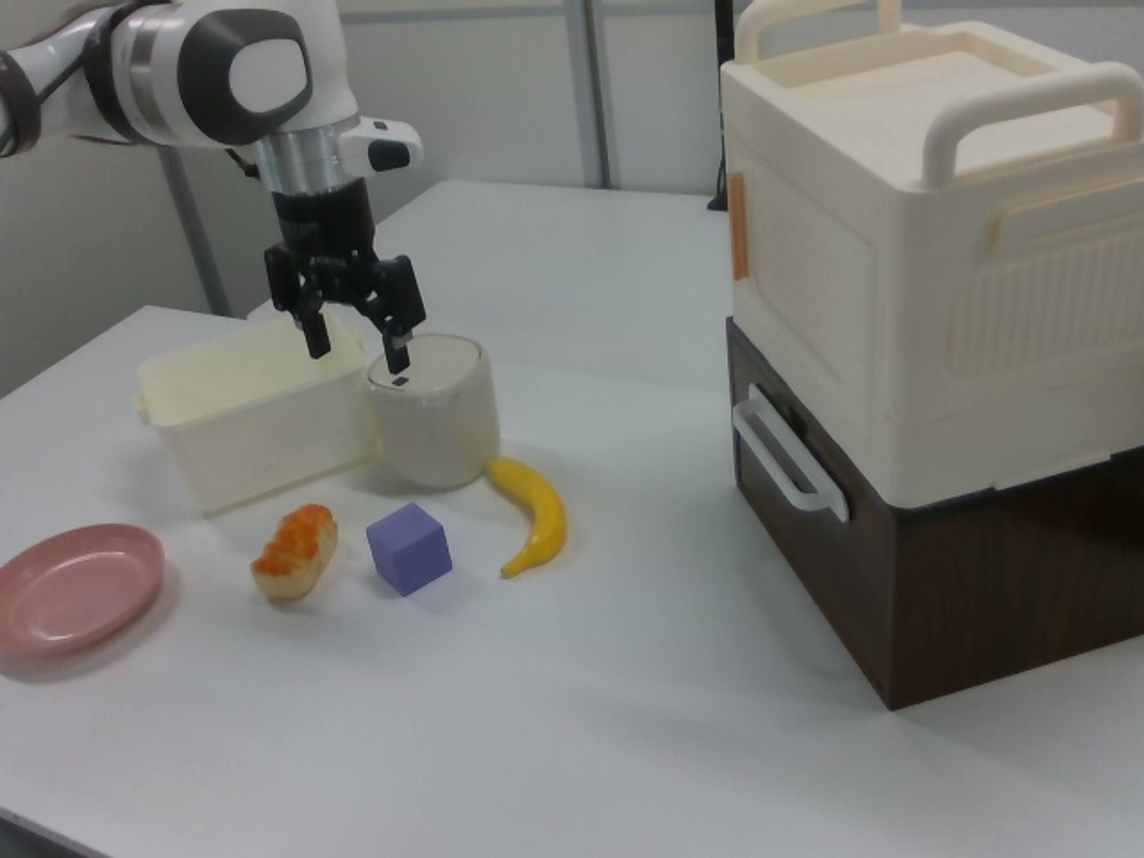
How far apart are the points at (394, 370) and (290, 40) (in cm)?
28.4
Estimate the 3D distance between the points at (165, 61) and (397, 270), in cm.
23.9
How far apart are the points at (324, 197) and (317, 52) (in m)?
0.113
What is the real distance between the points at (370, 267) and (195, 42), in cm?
23.2
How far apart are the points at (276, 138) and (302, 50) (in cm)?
7.6
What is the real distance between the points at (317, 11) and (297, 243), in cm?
18.0
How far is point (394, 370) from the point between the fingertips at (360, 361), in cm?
5.0
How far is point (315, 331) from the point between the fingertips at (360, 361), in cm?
5.0
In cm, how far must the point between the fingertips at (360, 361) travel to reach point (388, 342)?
5.9
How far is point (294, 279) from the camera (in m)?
0.961
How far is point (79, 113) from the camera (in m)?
0.770
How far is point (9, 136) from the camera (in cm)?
72.0
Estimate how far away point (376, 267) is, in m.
0.891
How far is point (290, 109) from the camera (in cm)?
78.4
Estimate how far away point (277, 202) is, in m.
0.868
